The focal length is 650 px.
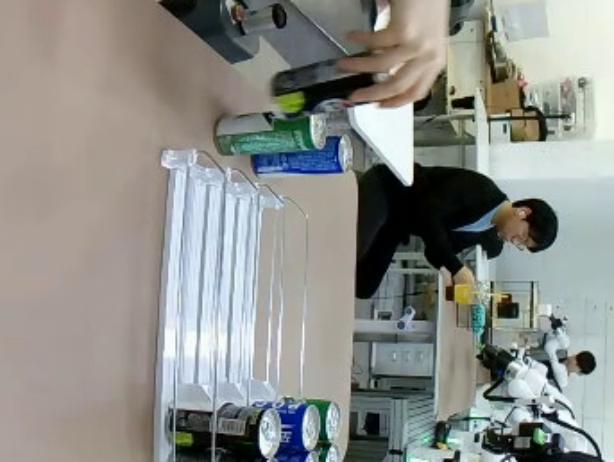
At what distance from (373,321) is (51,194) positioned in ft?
8.037

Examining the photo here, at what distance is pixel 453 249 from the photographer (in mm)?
2746

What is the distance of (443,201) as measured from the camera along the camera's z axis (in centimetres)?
267.9

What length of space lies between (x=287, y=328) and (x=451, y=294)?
1.671m

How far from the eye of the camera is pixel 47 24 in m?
0.524

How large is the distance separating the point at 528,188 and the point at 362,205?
1797 mm

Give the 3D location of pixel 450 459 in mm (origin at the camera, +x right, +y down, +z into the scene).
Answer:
(605, 963, 2586)

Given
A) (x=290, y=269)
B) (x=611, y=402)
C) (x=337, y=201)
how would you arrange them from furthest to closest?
(x=611, y=402)
(x=337, y=201)
(x=290, y=269)

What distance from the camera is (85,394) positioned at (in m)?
0.562

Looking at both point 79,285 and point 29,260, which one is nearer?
point 29,260

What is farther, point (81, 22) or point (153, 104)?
point (153, 104)

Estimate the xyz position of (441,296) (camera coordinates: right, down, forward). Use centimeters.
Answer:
(52.3, 25.2, 248.5)

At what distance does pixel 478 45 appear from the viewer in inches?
174.98

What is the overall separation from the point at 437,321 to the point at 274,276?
166.2cm

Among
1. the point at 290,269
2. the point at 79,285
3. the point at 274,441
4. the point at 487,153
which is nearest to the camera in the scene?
the point at 79,285

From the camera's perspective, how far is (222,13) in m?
1.780

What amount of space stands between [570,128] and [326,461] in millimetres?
4833

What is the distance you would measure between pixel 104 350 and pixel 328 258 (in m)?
0.605

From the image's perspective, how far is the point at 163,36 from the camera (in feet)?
2.258

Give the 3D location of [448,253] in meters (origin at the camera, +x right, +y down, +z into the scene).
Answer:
(0.602, 0.091, 2.723)

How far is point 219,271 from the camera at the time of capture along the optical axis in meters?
0.787

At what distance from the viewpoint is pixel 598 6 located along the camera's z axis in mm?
4952

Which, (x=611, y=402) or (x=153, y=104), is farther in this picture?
(x=611, y=402)
